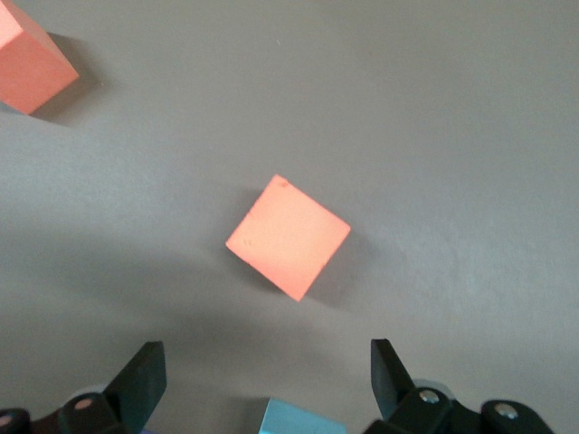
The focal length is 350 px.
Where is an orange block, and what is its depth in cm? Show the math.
Pixel: (288, 235)
Opposite edges: (249, 210), (325, 264)
Size in pixels = √((325 - 249)² + (264 - 210)²) = 93 px
Physical size ≈ 6.3 cm
Distance from the camera = focal length · physical size / size in pixels = 350 · 6.3 / 93 = 23.7 cm
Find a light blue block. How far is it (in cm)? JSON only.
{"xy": [284, 418], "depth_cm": 25.1}
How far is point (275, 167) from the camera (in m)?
0.300
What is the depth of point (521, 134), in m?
0.291
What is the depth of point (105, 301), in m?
0.292
